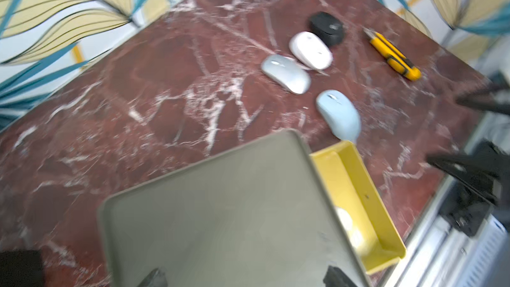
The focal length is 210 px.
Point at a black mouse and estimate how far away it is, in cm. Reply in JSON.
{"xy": [326, 26], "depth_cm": 50.4}
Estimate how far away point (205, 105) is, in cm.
46.2
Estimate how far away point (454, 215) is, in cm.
40.8
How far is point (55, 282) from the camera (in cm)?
35.9
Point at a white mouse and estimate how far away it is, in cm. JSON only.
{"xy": [309, 49], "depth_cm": 48.2}
